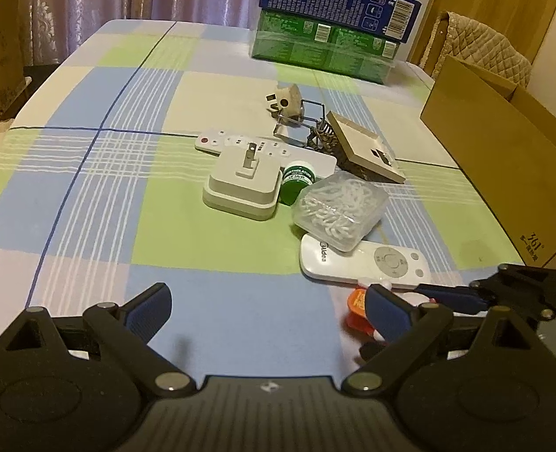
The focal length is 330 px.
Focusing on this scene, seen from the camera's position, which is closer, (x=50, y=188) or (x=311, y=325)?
(x=311, y=325)

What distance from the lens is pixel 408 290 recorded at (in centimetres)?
25.3

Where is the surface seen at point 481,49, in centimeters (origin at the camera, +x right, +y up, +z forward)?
(55.8, 46.6, 67.0)

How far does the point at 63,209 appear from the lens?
0.778ft

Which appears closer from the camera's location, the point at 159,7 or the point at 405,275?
the point at 405,275

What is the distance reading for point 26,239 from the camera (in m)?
0.207

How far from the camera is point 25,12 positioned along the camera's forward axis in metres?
0.962

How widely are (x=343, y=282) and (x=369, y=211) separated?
0.217 ft

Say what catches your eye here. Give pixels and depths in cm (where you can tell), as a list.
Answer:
- open cardboard box (532, 175): 30.0 cm
- wire stand (321, 137)
- power strip (242, 140)
- green jar (297, 180): 28.3 cm

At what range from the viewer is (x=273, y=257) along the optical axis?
256 millimetres

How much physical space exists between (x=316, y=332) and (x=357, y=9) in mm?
507

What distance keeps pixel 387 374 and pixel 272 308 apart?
0.544ft

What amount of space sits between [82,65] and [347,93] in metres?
0.433

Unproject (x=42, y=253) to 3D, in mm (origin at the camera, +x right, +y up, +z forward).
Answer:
(-180, -24, 205)

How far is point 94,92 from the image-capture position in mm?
360

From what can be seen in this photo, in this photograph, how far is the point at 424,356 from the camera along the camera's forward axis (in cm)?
7.3

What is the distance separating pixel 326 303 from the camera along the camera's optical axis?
0.237m

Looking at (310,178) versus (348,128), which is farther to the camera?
(348,128)
